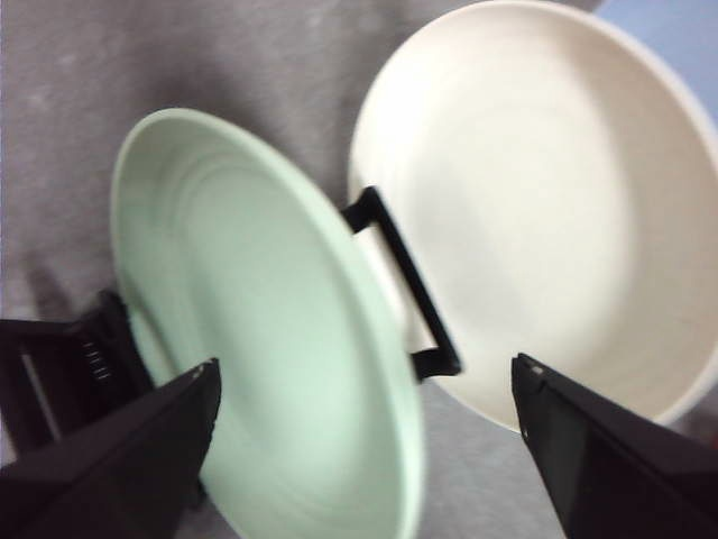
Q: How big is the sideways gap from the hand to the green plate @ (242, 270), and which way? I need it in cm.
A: left by 5.5
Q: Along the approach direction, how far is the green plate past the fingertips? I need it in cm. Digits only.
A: 9.6
